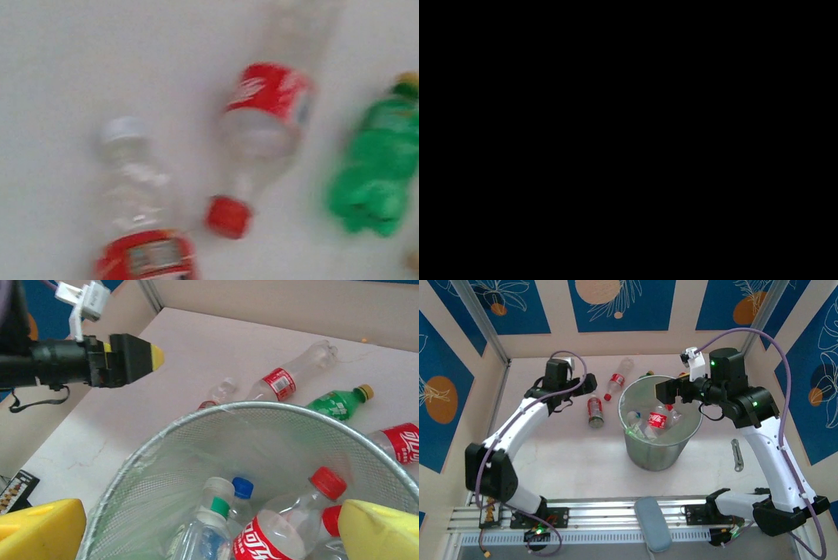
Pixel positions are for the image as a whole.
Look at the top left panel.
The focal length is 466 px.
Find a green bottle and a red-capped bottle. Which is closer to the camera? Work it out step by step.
Green bottle: pixel (381, 157), depth ≈ 36.0 cm
Red-capped bottle: pixel (264, 110), depth ≈ 32.4 cm
Depths: 32.4 < 36.0
Closer: red-capped bottle
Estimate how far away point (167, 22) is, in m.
0.393
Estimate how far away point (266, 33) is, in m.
0.431
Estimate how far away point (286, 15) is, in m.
0.443
